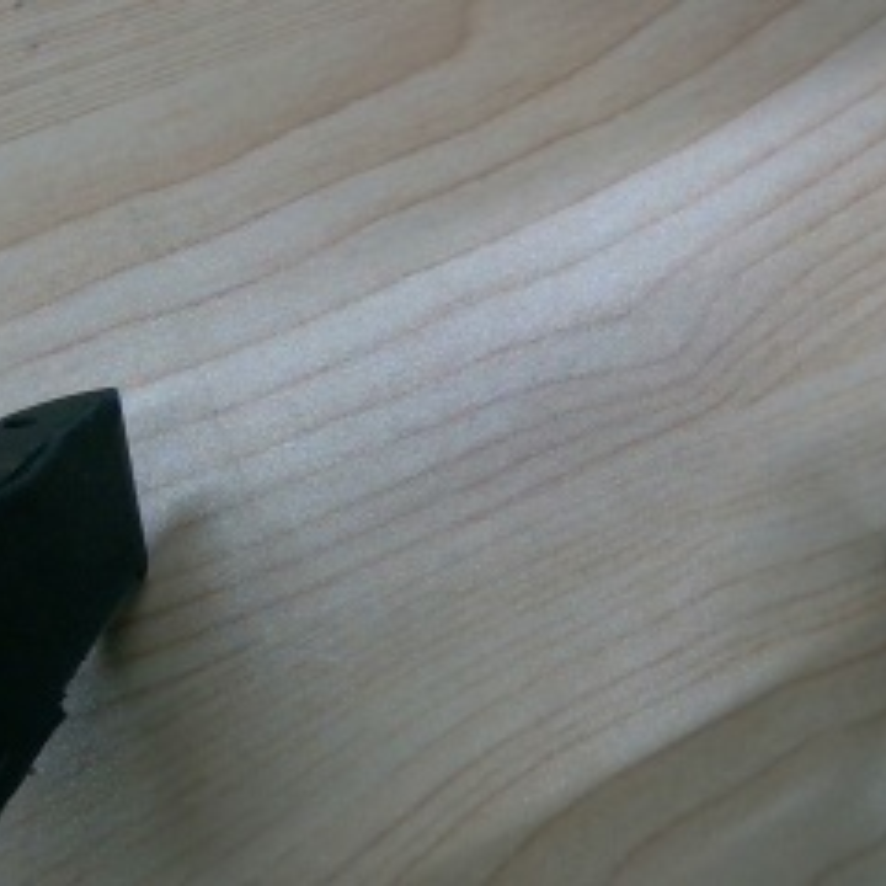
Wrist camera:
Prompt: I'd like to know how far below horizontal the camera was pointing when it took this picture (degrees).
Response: 67

